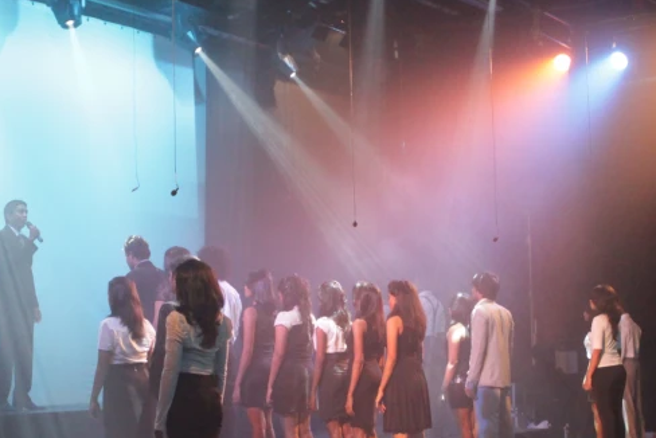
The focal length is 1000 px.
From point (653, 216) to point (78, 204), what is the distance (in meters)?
7.76

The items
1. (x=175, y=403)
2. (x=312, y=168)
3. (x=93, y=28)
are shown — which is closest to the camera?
(x=175, y=403)

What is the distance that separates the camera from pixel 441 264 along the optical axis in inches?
540

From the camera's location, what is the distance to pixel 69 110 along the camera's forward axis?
9584 millimetres

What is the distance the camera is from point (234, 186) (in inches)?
425

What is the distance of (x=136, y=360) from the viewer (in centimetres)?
599

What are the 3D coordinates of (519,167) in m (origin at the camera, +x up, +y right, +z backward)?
(0.73, 2.70, -14.24)

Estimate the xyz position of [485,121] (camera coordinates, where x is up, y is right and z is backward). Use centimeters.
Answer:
(135, 219, -1400)

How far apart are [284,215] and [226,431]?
4.40m

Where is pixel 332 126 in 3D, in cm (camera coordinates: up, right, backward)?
(116, 6, -1271)

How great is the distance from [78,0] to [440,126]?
6.26 meters

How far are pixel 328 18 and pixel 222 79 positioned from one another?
1.44 metres

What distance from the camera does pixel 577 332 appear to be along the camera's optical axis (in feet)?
44.8

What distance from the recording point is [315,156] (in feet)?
40.5

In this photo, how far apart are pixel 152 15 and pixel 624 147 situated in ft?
22.6

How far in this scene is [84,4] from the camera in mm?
9205

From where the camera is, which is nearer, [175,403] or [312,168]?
[175,403]

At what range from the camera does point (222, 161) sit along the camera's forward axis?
426 inches

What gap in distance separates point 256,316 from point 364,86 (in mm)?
6428

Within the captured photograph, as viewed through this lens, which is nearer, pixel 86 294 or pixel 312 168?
pixel 86 294

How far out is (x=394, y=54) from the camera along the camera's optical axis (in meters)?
12.5

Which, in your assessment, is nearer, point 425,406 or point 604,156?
point 425,406

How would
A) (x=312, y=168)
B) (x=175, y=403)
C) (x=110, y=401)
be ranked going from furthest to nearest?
1. (x=312, y=168)
2. (x=110, y=401)
3. (x=175, y=403)
